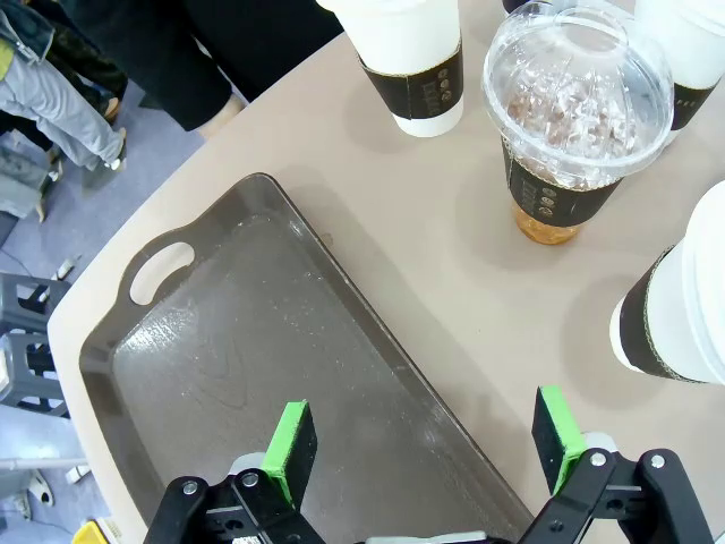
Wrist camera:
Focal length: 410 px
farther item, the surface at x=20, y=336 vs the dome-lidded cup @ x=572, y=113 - the surface at x=20, y=336
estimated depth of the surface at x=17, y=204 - 1.739 meters
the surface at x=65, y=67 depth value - 1.569 meters
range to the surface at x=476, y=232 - 0.297 meters
